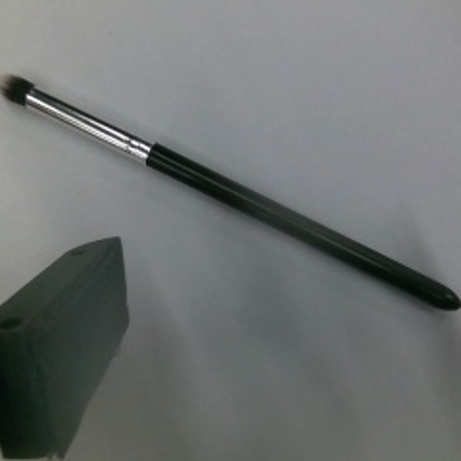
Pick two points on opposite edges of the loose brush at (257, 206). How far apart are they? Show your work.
True size ~ 15.1 cm
Opposite edges: (3, 83), (459, 304)
Size in the image = sqrt((459 - 3)**2 + (304 - 83)**2) = 507 px
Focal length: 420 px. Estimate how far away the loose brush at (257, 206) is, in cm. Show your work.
Depth = focal length * true size / size in the image = 420 * 15.1 / 507 = 12.5 cm
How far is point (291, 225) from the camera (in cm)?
12.4
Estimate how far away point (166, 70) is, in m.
0.13
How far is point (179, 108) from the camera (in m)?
0.13
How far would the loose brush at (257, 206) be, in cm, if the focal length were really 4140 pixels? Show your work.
Depth = focal length * true size / size in the image = 4140 * 15.1 / 507 = 123.3 cm
